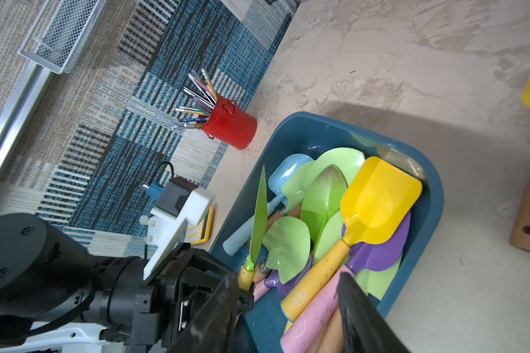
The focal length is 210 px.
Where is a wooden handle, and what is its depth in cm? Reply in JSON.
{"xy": [321, 273], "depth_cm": 23.4}
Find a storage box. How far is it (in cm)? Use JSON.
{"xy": [308, 134], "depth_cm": 32.7}
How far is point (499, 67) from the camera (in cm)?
21.7
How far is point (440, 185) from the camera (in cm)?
15.8
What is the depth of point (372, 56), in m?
0.343
